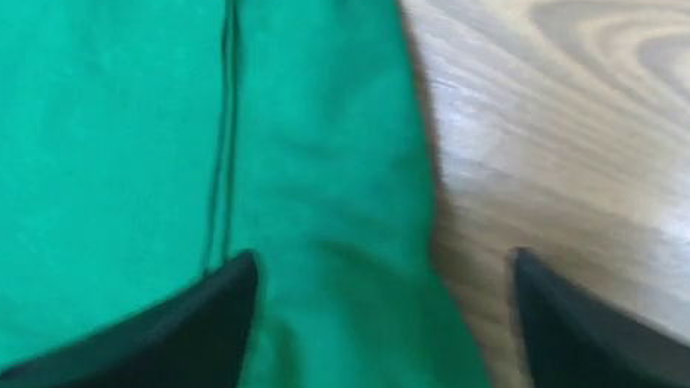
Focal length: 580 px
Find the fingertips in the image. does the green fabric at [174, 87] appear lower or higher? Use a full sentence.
In the image, the green fabric at [174, 87] appears higher than the fingertips.
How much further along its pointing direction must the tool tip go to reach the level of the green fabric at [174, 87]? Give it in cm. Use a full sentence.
Moving straight along its axis, the tool tip reaches the level of the green fabric at [174, 87] after 5.7 centimeters.
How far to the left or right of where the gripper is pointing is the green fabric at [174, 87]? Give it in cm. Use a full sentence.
Compared with the fingertips, the green fabric at [174, 87] sits off to the side by 6.5 centimeters left.
